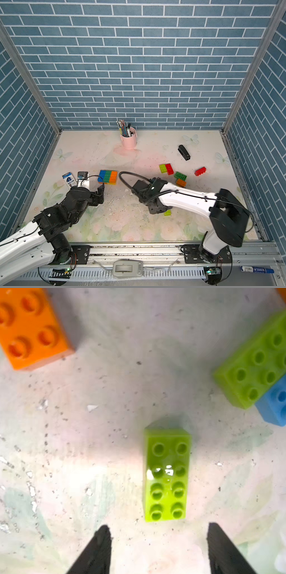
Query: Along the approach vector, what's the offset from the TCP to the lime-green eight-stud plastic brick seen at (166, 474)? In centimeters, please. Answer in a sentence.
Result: The approach-axis offset between the TCP and the lime-green eight-stud plastic brick seen at (166, 474) is 4.2 cm.
